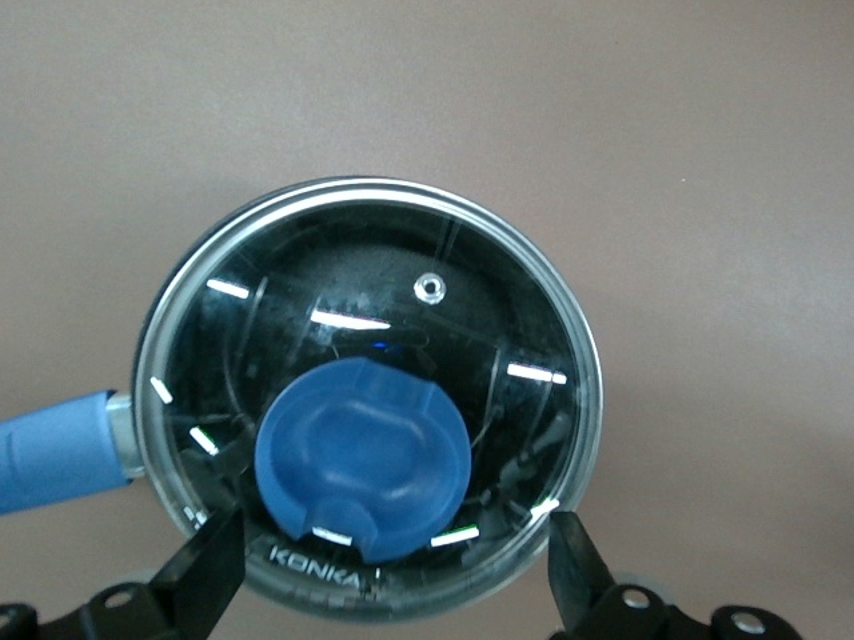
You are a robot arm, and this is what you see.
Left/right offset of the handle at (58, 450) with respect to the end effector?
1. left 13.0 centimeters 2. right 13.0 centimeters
1. left 13.0 centimeters
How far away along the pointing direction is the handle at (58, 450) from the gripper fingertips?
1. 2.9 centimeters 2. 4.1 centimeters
1. 2.9 centimeters
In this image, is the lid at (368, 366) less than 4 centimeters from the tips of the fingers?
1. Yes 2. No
2. No
